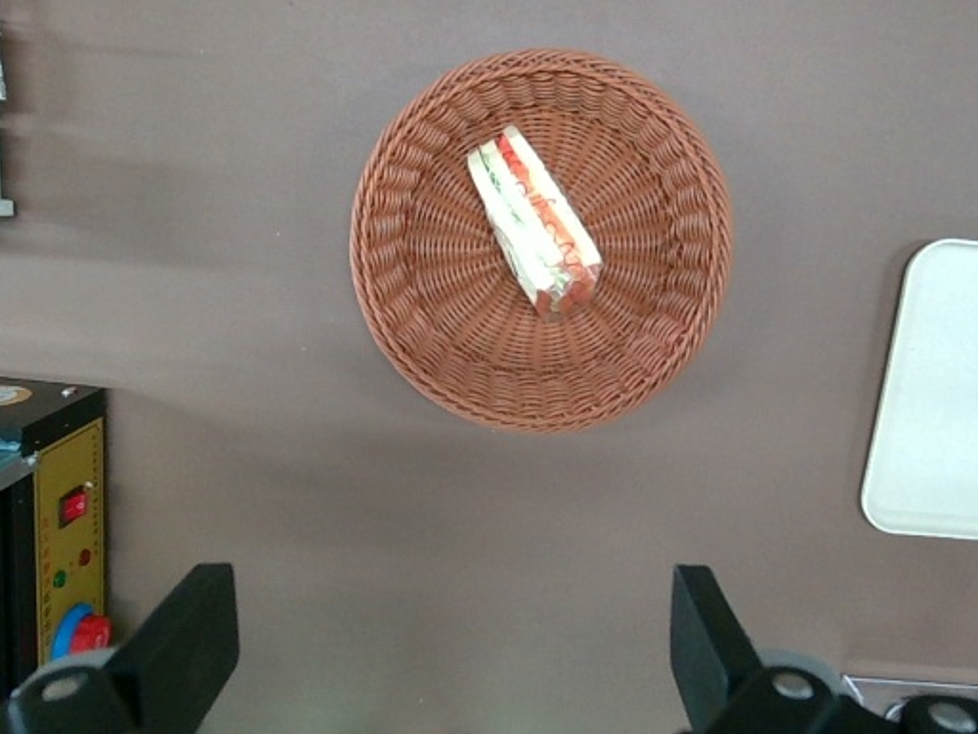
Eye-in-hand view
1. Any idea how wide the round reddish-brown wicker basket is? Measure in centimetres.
28.9 cm
